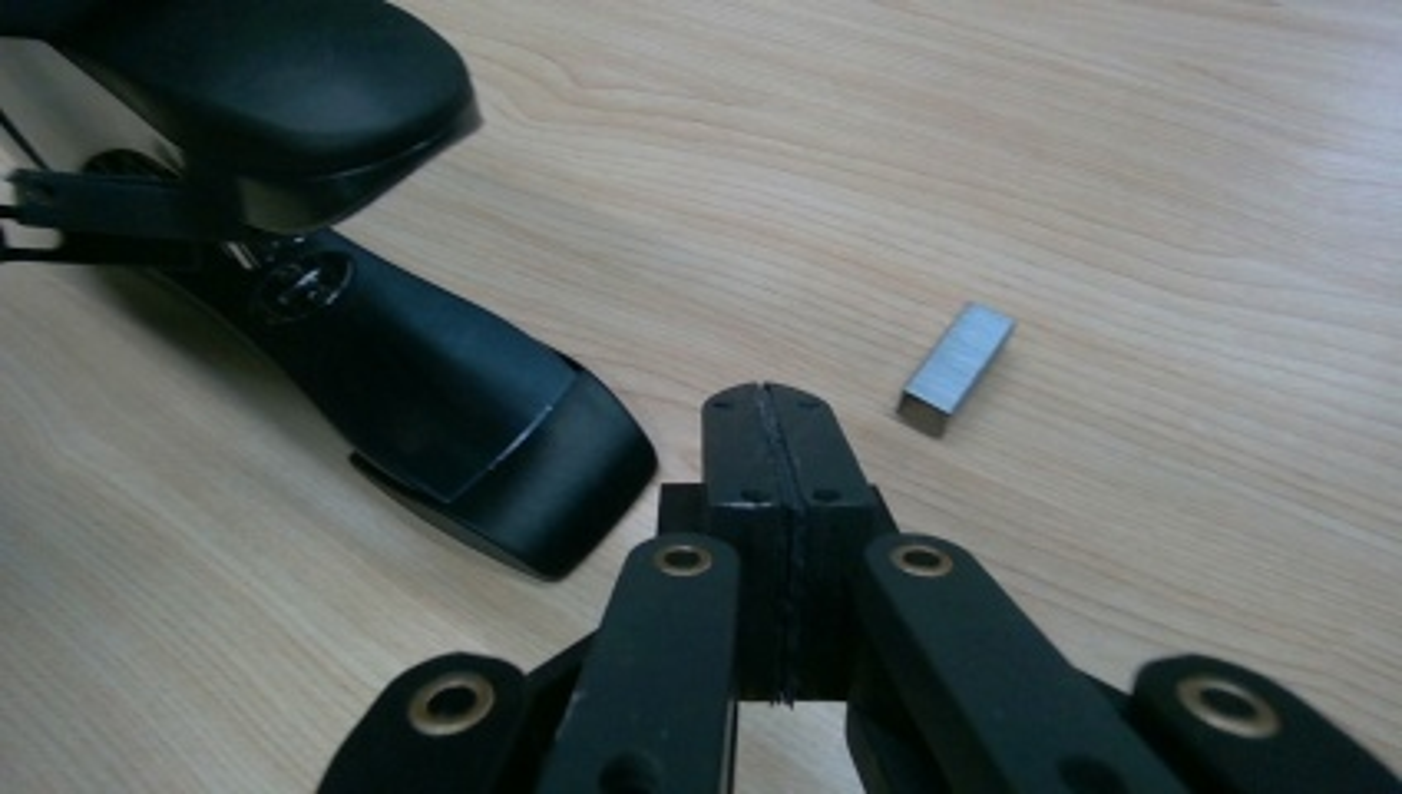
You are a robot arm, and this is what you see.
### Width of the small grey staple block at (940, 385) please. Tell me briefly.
I'd say 1.3 cm.

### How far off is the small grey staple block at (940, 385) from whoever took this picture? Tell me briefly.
Its depth is about 16.9 cm.

